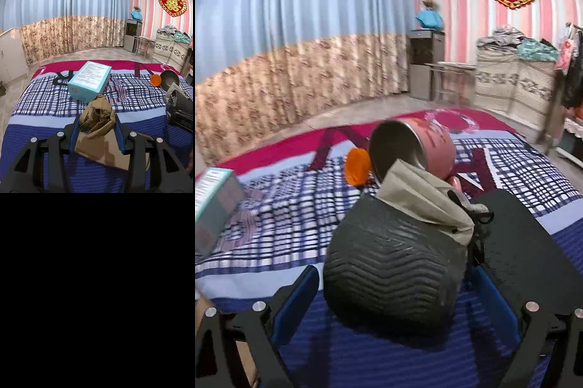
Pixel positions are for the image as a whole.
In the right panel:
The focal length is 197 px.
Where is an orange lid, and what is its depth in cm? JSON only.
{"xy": [358, 170], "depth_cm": 20.6}
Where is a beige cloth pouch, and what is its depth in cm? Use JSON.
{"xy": [422, 197], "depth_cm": 14.4}
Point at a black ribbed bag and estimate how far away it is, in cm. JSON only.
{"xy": [394, 271], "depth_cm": 8.9}
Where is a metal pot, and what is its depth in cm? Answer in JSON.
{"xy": [413, 149], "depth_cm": 15.8}
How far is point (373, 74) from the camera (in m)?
2.122
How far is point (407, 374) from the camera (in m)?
0.092
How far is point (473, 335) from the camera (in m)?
0.108
